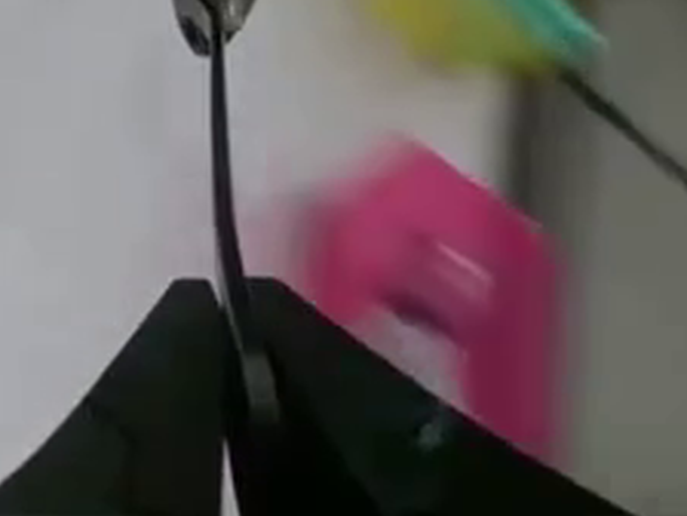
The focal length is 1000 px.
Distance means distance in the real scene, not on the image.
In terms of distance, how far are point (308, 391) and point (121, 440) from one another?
0.056ft

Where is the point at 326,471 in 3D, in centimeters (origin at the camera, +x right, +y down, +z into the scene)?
(-0.2, 1.5, 7.3)

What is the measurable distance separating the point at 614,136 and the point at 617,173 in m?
0.10

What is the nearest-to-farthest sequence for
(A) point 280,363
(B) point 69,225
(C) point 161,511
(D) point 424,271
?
(C) point 161,511, (A) point 280,363, (B) point 69,225, (D) point 424,271

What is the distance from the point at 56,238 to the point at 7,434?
0.304 ft

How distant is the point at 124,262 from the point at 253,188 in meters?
0.10

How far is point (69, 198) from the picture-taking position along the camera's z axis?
459 millimetres

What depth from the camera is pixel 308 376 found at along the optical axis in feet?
0.27

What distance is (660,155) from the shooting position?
2752 millimetres

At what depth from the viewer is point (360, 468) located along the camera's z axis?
0.226 ft

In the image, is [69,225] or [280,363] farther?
[69,225]

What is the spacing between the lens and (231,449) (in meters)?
0.10

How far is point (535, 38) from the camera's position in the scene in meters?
0.65

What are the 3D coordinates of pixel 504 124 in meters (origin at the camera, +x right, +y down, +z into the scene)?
(0.108, -0.095, 0.734)

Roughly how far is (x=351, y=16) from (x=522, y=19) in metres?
0.11

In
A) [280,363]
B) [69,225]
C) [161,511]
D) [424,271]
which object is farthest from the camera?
[424,271]

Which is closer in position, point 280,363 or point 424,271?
point 280,363

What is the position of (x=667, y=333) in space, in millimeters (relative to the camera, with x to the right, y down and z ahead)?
(715, 162, 2517)

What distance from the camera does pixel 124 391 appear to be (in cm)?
7.7

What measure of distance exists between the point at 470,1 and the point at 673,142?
2.31 meters

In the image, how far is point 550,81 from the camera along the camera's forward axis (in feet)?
2.48

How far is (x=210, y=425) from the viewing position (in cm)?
7.3

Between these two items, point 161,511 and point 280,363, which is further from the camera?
point 280,363
